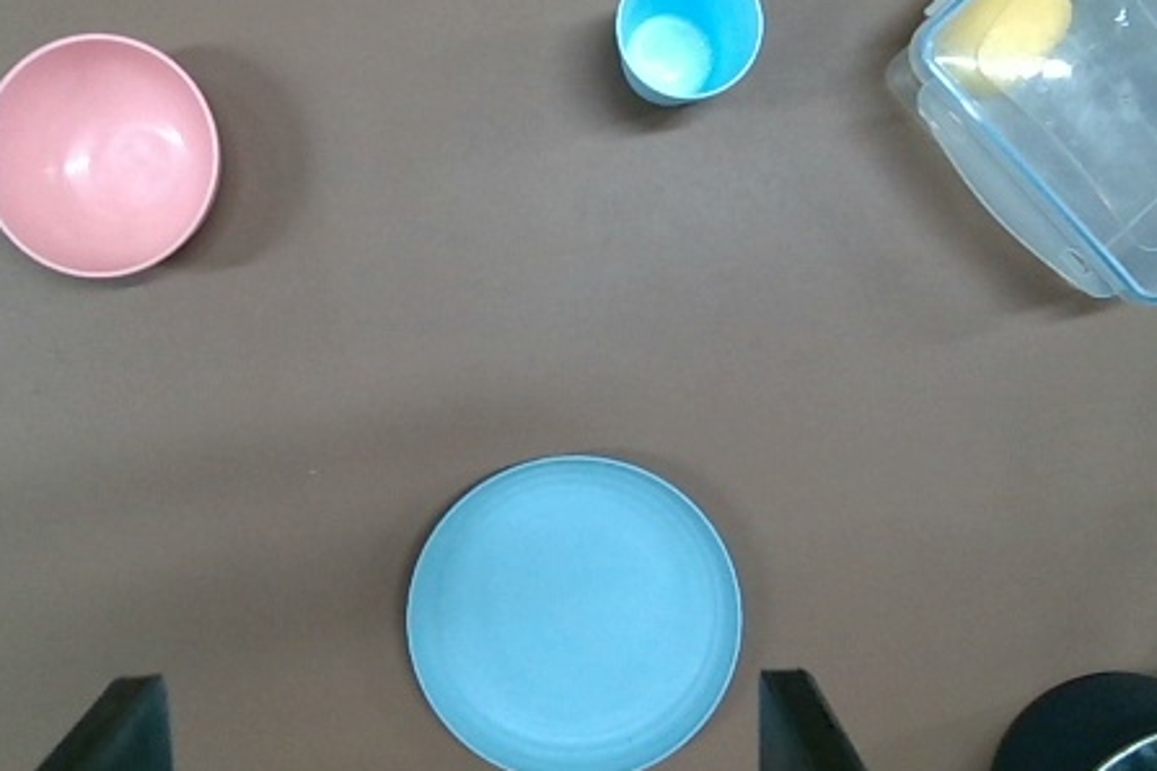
Input: teleop here, will the pink plate located at 99,135 fit between the pads at 8.5 cm open?
Output: No
